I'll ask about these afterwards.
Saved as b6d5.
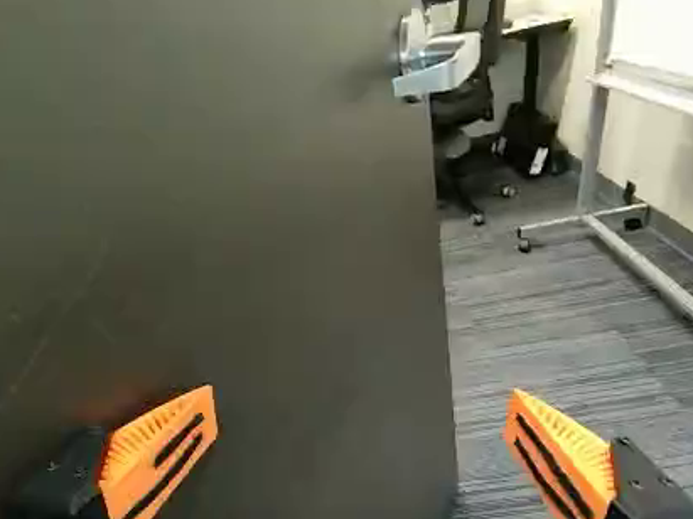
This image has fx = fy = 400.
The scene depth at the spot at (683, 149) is 156 centimetres.
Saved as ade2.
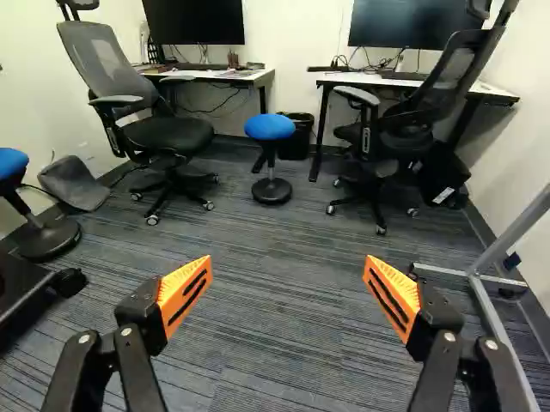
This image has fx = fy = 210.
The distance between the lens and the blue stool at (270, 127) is 122 centimetres.
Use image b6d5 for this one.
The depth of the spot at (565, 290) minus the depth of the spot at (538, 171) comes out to -86 centimetres.
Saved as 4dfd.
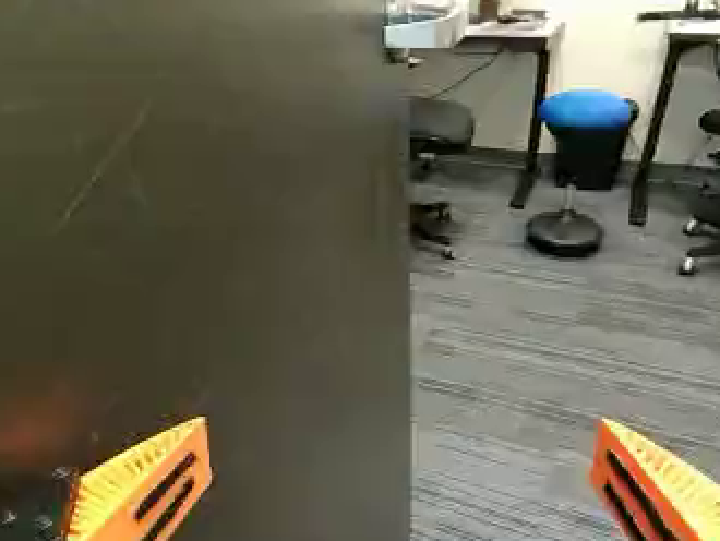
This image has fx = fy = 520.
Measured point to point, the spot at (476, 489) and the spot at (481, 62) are 238 centimetres apart.
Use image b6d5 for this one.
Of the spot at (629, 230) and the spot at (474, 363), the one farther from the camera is the spot at (629, 230).
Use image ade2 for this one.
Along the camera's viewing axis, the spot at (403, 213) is 152 centimetres out.
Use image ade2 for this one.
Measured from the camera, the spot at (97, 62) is 104 centimetres away.
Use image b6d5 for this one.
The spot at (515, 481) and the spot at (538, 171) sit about 193 centimetres from each other.
